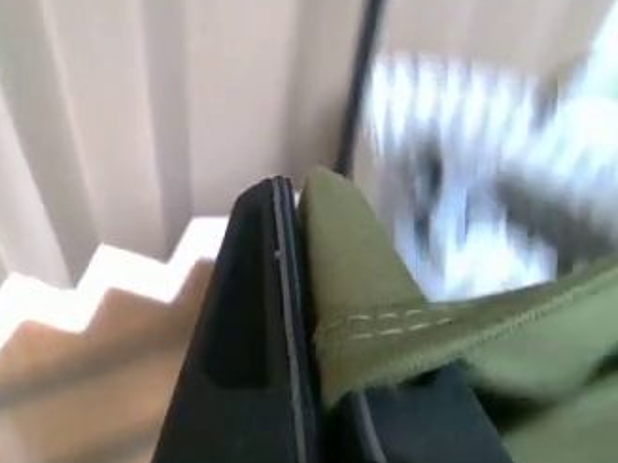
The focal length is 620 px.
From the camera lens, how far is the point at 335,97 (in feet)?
3.44

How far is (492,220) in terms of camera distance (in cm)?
69.2

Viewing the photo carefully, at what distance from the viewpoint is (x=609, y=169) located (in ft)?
3.01

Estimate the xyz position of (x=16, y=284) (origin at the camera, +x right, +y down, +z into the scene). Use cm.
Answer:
(-50.0, 8.9, 102.0)

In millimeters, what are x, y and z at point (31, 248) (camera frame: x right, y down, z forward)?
(-443, 26, 955)

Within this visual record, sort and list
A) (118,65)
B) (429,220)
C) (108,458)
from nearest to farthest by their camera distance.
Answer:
(429,220)
(118,65)
(108,458)

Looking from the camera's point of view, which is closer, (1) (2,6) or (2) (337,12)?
(1) (2,6)

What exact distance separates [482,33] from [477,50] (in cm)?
3.4

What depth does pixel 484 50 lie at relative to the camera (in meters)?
1.16

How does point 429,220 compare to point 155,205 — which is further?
point 155,205

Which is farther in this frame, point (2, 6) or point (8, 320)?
point (8, 320)

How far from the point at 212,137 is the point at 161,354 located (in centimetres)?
38.5

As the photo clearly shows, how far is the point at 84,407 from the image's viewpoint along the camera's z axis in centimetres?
98.3

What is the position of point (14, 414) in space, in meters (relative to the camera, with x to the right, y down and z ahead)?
(-0.473, 0.293, 0.958)

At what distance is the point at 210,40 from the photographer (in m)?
0.87

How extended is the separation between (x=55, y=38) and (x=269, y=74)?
0.32 metres

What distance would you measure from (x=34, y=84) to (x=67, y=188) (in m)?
0.19

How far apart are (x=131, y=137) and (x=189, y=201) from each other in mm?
213

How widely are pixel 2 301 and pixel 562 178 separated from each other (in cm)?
92.7

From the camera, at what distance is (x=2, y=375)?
3.296 ft

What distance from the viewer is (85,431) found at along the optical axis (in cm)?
95.9

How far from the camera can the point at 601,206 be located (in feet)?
3.13

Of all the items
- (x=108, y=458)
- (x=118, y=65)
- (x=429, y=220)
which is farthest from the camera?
(x=108, y=458)
